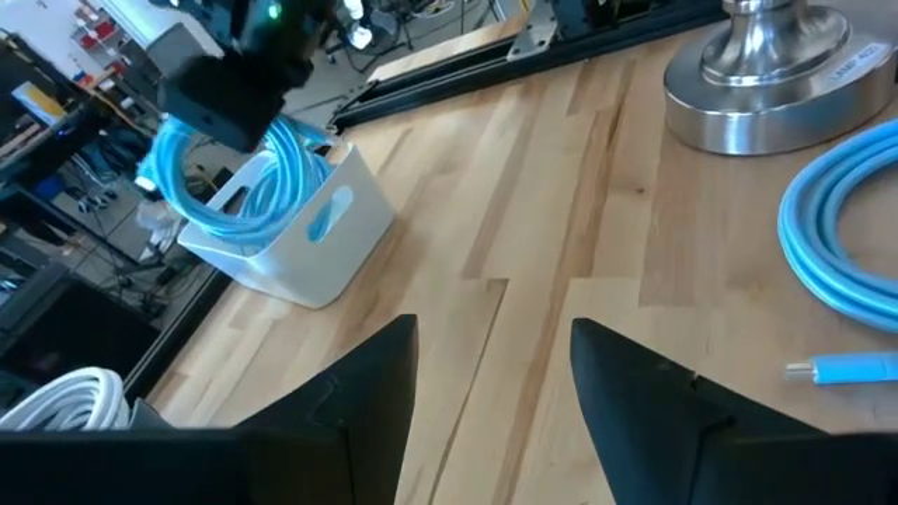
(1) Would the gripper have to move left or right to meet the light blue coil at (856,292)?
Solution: right
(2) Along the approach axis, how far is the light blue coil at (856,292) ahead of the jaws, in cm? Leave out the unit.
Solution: 8
